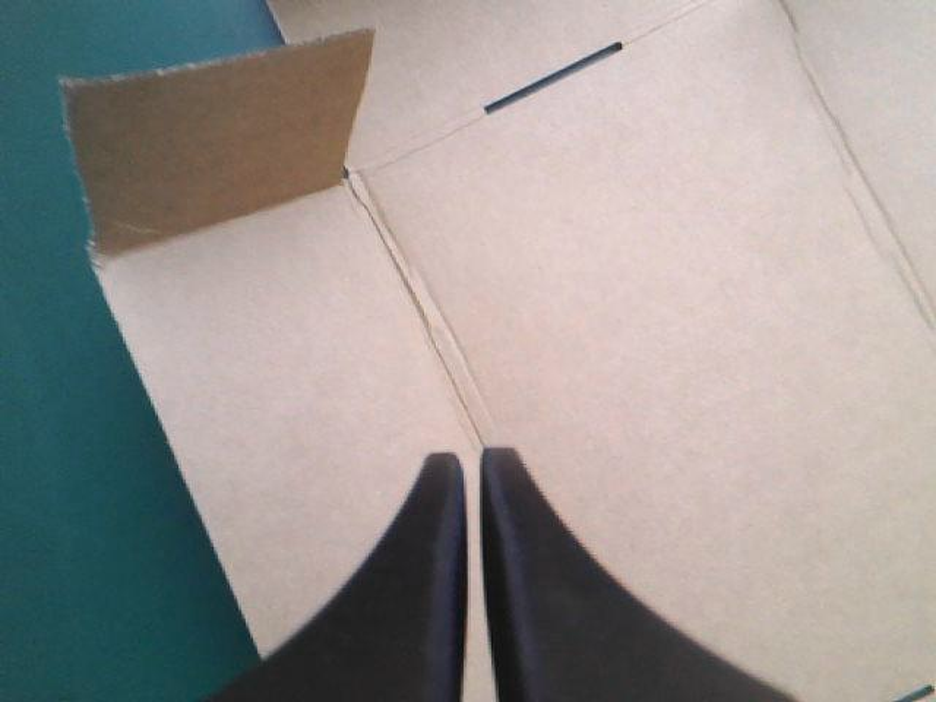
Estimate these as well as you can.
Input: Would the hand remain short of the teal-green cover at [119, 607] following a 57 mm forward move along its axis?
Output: Yes
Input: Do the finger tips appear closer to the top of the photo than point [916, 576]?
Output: Yes
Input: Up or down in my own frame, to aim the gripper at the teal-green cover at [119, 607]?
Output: Down
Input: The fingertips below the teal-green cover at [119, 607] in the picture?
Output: No
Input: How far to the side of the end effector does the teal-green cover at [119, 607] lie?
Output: 13.3 cm to the left
